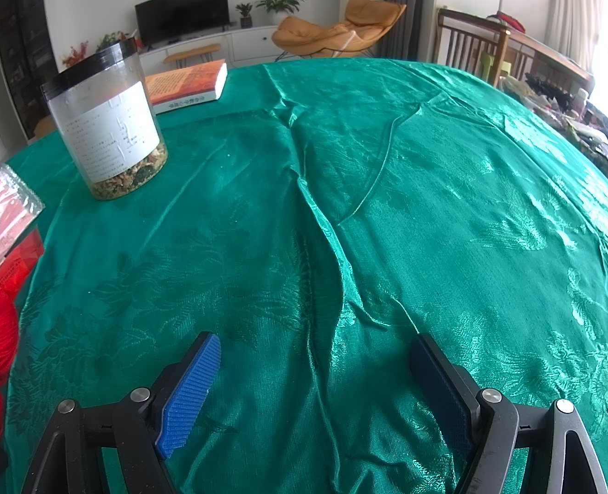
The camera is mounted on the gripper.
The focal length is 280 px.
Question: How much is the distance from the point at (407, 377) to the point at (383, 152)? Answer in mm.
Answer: 169

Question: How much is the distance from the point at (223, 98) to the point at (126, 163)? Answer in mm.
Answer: 179

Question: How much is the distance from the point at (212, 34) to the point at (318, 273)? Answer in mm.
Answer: 2750

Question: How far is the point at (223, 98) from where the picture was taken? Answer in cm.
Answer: 30.9

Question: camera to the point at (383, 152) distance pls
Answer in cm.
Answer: 21.0

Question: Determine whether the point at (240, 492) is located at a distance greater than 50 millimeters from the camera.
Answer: yes

